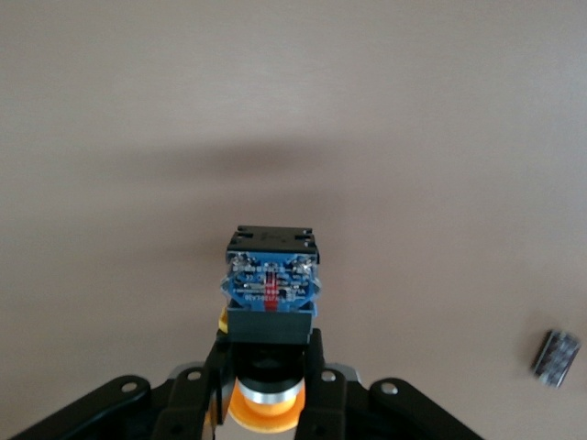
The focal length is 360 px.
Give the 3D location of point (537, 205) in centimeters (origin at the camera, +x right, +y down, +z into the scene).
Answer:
(26.2, -1.7, 38.1)

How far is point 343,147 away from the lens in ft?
1.120

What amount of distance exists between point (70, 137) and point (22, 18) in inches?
3.78

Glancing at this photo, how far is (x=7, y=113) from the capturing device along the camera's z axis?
0.994 ft

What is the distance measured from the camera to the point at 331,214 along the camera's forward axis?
35.8cm

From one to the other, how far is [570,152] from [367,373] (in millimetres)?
327

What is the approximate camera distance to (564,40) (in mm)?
336

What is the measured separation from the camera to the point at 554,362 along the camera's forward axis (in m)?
0.415

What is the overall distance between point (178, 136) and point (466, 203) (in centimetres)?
29.6

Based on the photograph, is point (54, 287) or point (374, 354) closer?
point (54, 287)

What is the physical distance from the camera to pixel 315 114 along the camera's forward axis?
33.0 cm

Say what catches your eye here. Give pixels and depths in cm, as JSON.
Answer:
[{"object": "small black block", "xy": [557, 356], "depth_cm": 41.3}]

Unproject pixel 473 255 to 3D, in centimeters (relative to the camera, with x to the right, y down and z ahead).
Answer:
(19.6, 3.7, 38.9)

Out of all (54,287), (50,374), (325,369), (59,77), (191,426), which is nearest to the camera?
(191,426)

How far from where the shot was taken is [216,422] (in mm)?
126

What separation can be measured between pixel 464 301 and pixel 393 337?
0.092m

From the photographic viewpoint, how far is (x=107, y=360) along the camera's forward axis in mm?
377

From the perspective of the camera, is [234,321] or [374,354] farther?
[374,354]
